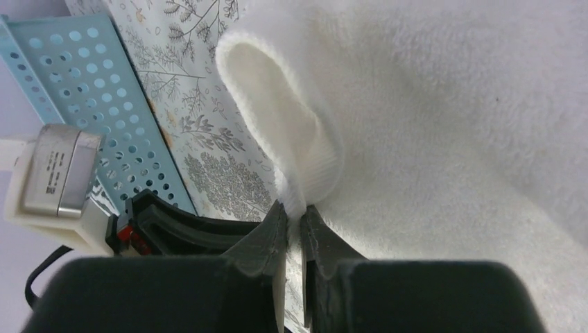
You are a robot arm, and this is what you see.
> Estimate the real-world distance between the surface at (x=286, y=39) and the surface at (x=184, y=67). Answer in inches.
6.1 inches
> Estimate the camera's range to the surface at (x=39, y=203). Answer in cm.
13.4 centimetres
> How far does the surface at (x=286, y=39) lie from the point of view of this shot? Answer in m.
0.132 metres
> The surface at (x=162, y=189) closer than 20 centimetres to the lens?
no
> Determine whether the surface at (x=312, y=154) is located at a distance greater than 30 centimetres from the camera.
no
